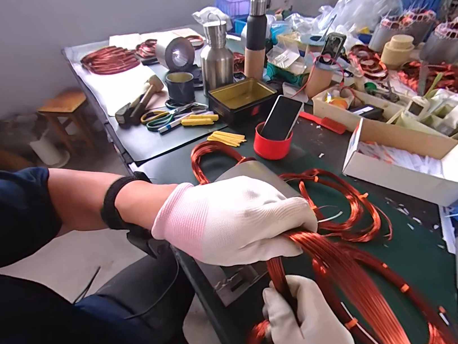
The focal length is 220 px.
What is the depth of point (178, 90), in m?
0.774
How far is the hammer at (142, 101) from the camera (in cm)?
80.4
